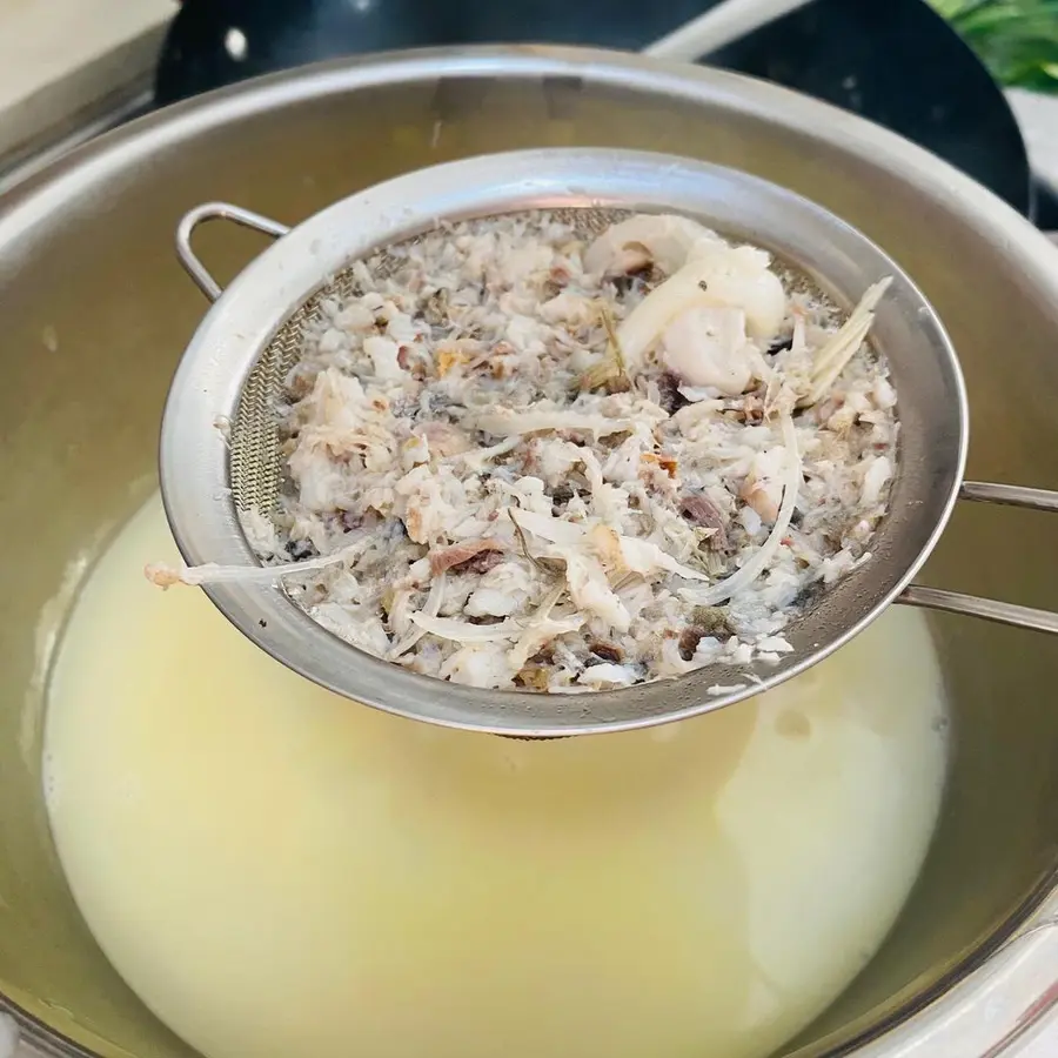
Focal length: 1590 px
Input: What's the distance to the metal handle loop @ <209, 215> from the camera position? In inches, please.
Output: Depth: 15.1 in.
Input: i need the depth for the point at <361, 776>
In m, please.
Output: Estimated at 0.384 m.
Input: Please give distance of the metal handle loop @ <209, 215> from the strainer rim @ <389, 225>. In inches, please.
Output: approx 1.8 in
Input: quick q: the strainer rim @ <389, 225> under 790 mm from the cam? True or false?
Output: true
